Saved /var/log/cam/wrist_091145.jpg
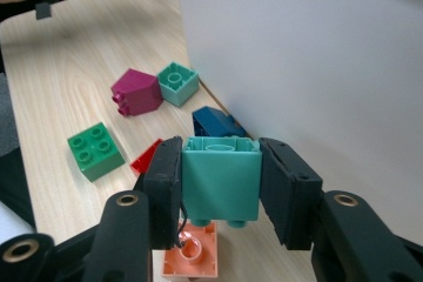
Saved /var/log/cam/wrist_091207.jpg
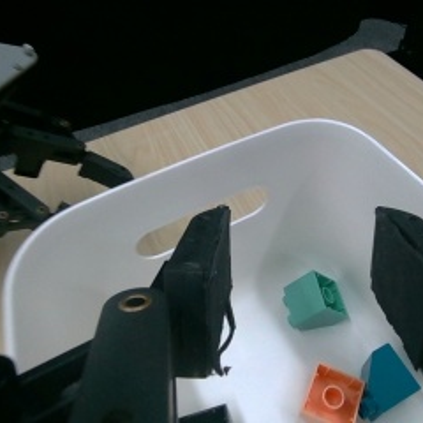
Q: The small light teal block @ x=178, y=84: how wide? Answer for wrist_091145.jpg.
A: About 37 millimeters, judging by the image.
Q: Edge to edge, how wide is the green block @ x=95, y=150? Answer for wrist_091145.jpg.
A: I'd put it at 31 millimeters.
